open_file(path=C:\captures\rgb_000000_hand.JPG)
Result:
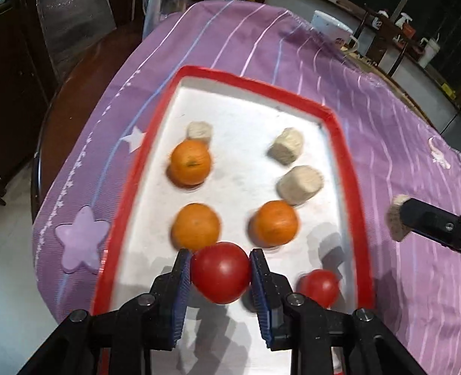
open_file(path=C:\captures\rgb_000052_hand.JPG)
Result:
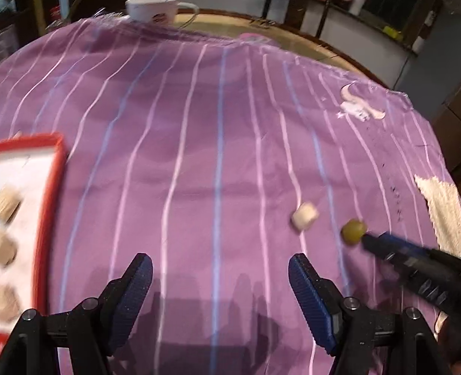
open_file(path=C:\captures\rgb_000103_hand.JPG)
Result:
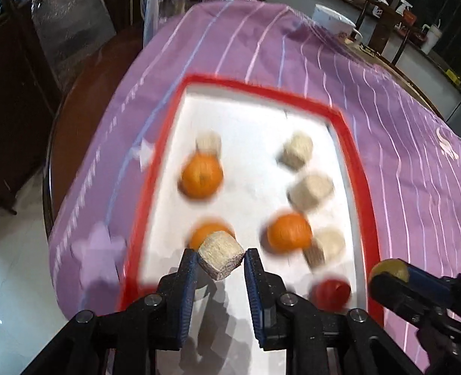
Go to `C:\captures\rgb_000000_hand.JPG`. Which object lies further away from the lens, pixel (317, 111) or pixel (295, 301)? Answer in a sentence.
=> As for pixel (317, 111) and pixel (295, 301), the farther away is pixel (317, 111).
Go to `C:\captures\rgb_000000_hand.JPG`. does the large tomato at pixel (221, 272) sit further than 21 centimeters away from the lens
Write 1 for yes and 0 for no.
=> 0
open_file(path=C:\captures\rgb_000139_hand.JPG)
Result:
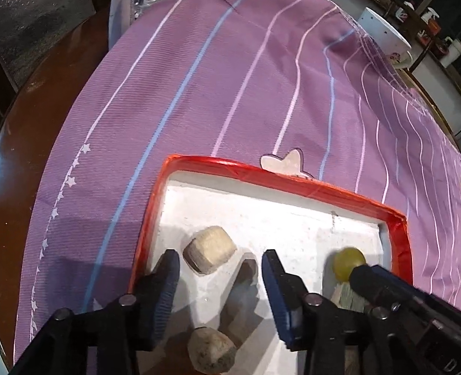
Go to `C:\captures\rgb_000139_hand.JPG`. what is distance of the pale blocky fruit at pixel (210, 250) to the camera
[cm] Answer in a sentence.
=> From the lens, the pale blocky fruit at pixel (210, 250) is about 11.2 centimeters away.
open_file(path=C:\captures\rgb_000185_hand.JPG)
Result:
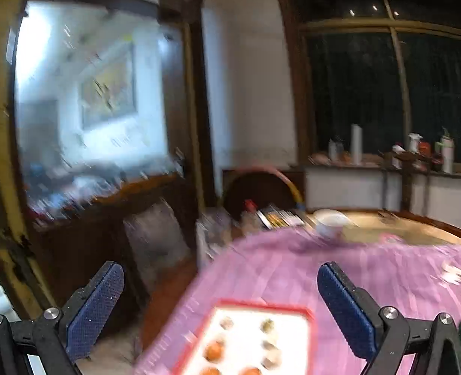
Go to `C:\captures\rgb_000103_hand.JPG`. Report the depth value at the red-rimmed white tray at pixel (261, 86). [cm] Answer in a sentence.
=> The camera sees the red-rimmed white tray at pixel (261, 86) at a depth of 25.3 centimeters.
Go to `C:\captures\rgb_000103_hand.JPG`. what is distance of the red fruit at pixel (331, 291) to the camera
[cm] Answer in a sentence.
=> Measured from the camera, the red fruit at pixel (331, 291) is 15.2 centimeters away.
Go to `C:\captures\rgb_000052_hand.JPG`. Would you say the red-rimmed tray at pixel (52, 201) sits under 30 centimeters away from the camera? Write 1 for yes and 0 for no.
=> 1
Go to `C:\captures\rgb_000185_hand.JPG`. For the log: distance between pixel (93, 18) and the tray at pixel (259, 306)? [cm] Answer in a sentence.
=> As the crow flies, pixel (93, 18) to the tray at pixel (259, 306) is 223.1 centimeters.
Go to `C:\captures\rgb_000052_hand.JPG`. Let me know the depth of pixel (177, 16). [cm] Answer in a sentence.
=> Seen from the camera, pixel (177, 16) lies at a depth of 57.0 centimeters.
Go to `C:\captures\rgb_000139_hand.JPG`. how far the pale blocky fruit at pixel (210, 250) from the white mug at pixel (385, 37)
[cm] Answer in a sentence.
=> The pale blocky fruit at pixel (210, 250) and the white mug at pixel (385, 37) sit about 38.9 centimeters from each other.
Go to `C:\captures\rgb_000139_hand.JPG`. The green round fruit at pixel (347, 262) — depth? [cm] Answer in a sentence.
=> Looking through the camera, the green round fruit at pixel (347, 262) is about 13.6 centimeters away.
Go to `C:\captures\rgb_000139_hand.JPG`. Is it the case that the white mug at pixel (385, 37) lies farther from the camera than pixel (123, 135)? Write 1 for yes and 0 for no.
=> 1
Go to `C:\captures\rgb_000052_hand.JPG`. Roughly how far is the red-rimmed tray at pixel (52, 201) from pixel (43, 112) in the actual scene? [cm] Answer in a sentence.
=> Between the red-rimmed tray at pixel (52, 201) and pixel (43, 112), the distance is 16.0 centimeters.
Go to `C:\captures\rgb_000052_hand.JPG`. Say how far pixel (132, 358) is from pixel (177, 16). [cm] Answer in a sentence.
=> Pixel (132, 358) and pixel (177, 16) sit about 81.4 centimeters from each other.
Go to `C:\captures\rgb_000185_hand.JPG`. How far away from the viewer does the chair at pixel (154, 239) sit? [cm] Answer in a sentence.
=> The z-distance from the camera to the chair at pixel (154, 239) is 79.5 centimeters.
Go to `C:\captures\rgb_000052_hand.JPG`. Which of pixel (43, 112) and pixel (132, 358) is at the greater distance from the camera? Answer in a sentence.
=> Out of pixel (43, 112) and pixel (132, 358), the one further from the camera is pixel (43, 112).
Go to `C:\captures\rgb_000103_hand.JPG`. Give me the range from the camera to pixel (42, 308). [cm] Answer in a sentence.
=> The camera sees pixel (42, 308) at a depth of 64.7 centimeters.
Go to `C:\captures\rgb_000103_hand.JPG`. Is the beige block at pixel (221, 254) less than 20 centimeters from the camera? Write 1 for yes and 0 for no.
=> 1
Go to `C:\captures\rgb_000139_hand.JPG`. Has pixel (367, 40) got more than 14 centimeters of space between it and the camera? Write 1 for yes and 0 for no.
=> 1
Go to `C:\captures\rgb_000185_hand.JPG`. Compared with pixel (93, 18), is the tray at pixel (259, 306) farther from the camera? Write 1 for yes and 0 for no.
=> 0
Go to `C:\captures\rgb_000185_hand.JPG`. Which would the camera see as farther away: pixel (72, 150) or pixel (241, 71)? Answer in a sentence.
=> Given pixel (72, 150) and pixel (241, 71), the farther one from the lens is pixel (241, 71).
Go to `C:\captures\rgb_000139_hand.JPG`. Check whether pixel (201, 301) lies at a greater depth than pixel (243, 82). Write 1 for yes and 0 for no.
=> 0
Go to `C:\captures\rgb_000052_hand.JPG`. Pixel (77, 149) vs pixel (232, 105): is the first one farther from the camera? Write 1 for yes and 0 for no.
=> 0
